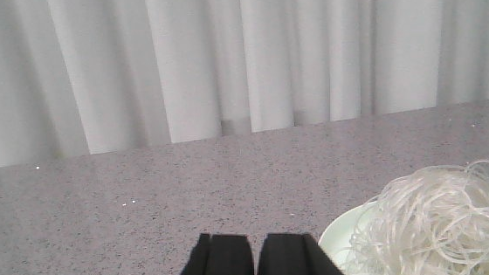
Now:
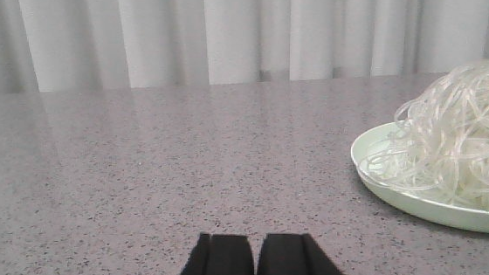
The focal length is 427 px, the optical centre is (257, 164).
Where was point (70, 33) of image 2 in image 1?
[20, 102]
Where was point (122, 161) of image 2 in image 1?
[88, 272]
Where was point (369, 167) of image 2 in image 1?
hidden
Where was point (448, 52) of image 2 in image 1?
[403, 91]
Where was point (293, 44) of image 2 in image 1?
[252, 96]
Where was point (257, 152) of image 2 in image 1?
hidden
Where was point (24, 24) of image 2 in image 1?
out of view
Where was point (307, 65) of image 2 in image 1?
[268, 114]
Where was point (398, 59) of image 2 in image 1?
[356, 101]
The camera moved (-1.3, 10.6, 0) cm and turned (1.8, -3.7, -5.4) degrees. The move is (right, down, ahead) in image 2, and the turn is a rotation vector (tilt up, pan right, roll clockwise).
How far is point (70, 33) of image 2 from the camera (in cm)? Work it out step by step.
Match in image 1: (20, 102)
Lens distortion: small
Without the rotation = (20, 102) rotated by (-1.8, 3.7, 5.4) degrees = (62, 97)
Shift in y = 97 - 33 = 64 px
Pixels from centre = 97 - 164 = -67 px
Depth = (focal length * move down - pixels from centre * move ahead) / shift = (427 * 10.6 - (-67) * 0) / 64 = (4526.2 - 0) / 64 = 4526.2 / 64 = 70.7 cm
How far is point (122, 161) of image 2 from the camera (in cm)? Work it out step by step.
Match in image 1: (88, 272)
Lens distortion: small
Without the rotation = (88, 272) rotated by (-1.8, 3.7, 5.4) degrees = (108, 269)
Shift in y = 269 - 161 = 108 px
Pixels from centre = 269 - 164 = 105 px
Depth = (focal length * move down - pixels from centre * move ahead) / shift = (427 * 10.6 - 105 * 0) / 108 = (4526.2 - 0) / 108 = 4526.2 / 108 = 41.9 cm
